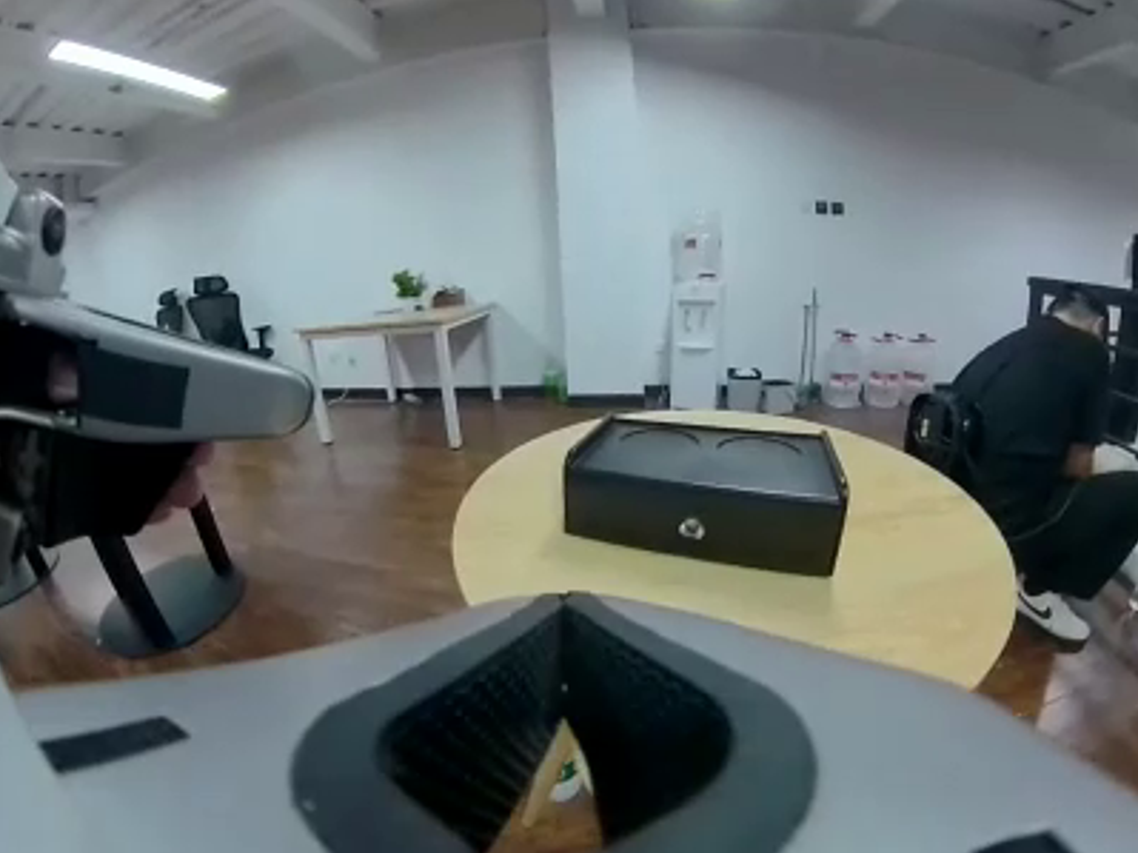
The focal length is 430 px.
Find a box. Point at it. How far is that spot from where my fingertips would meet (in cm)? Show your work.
Where the fingertips would meet: pixel (531, 590), depth ≈ 10.7 cm
Box: pixel (731, 494), depth ≈ 32.3 cm
Ahead = object depth - fingertip depth = 32.3 - 10.7 = 21.6 cm
Right of the fingertips ≈ 14.4 cm
Down from the fingertips ≈ 3.2 cm
Distance = √(ahead² + right² + down²) = √(21.6² + 14.4² + 3.2²) = 26.2 cm
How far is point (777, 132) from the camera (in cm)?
242.8
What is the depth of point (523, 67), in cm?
257.5
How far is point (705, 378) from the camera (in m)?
2.69
